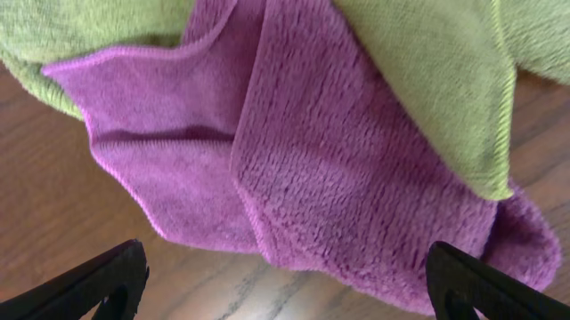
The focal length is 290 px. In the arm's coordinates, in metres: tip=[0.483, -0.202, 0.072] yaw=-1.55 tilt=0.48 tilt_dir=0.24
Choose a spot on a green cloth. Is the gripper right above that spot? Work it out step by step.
Green cloth: at (54, 30)
Where the gripper would land: (297, 221)
Error right in the image ≈ -0.124 m
Error up in the image ≈ 0.103 m
Image right, in the arm's axes = (cos(yaw), sin(yaw)) = (cos(-1.55), sin(-1.55)) = (0.021, -1.000)
Image up, in the arm's axes = (-sin(yaw), cos(yaw)) = (1.000, 0.021)
Move = error right * image right + error up * image up = -0.124 * (0.021, -1.000) + 0.103 * (1.000, 0.021) = (0.100, 0.126) m
New position = tip + move = (0.483, -0.202) + (0.100, 0.126) = (0.583, -0.076) m
Distance to move = sqrt(0.100^2 + 0.126^2) = 0.161 m
Lined up (within 0.02 m)? 0.161 >= 0.02, so no
